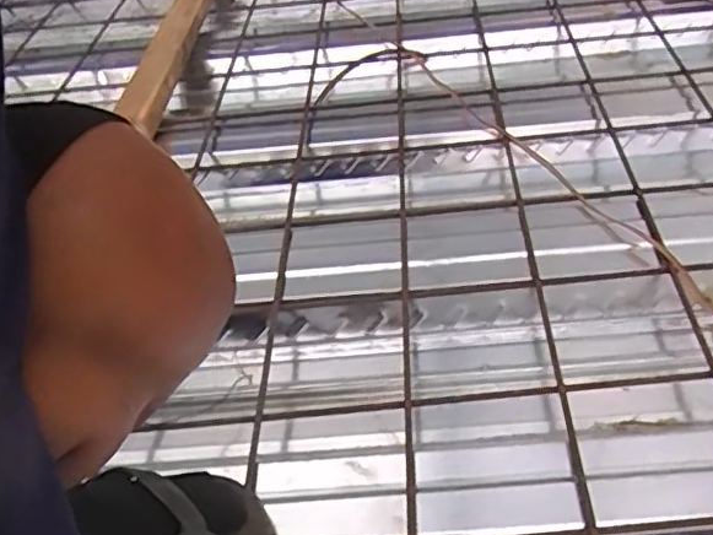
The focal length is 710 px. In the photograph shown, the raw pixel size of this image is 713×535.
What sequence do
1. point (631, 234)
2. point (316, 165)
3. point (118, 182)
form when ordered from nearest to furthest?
point (118, 182)
point (631, 234)
point (316, 165)

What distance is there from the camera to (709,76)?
1184 mm

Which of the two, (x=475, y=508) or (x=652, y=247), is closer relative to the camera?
(x=475, y=508)

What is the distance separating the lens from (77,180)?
284mm

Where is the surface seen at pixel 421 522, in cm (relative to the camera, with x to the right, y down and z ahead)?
(5.8, 22.7, 62.6)

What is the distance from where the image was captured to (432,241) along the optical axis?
3.045 feet

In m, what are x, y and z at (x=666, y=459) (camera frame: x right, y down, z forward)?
(0.287, 0.178, 0.627)

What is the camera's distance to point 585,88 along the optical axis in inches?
47.13

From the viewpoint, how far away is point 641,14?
142.2 cm

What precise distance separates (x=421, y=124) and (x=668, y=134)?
1.328 feet

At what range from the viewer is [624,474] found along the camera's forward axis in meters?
0.616

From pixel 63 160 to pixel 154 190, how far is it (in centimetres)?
3.8

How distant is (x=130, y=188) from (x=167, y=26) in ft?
4.636

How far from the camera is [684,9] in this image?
56.08 inches

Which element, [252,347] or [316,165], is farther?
[316,165]

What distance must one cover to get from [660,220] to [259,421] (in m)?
0.562

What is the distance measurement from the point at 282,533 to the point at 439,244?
1.412 ft

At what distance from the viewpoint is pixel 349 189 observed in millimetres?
1163

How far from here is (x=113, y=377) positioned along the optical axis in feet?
1.013

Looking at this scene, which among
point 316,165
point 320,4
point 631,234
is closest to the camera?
point 631,234

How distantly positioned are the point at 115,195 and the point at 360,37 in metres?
1.308

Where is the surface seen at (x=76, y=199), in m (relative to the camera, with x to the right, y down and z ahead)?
(-0.105, -0.026, 0.282)
